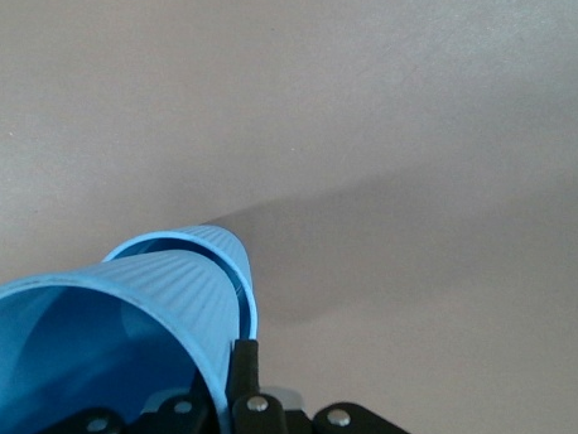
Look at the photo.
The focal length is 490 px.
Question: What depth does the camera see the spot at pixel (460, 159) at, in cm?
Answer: I'd say 31.7 cm.

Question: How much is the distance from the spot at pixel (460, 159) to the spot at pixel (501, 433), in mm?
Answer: 189 mm

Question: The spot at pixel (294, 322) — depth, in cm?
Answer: Estimated at 33.6 cm.

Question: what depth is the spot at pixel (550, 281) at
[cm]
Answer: Looks like 32.8 cm.

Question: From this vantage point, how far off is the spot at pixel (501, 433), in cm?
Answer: About 34.5 cm from the camera.

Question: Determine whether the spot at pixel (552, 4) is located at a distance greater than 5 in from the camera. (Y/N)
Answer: Y

